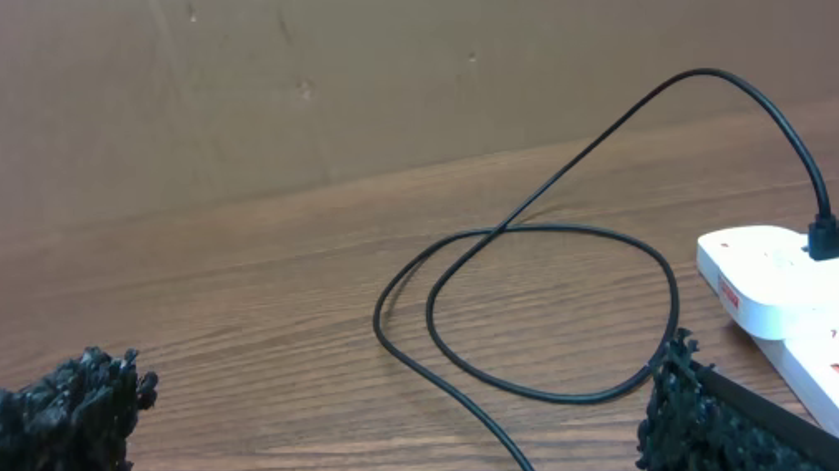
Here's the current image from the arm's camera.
Q: Which direction, left or right, aligns the end effector with the plug @ (826, 228)?
A: right
Q: What is the projected distance from the fingertips to the plug @ (826, 228) along the approach direction, in cm?
A: 16.5
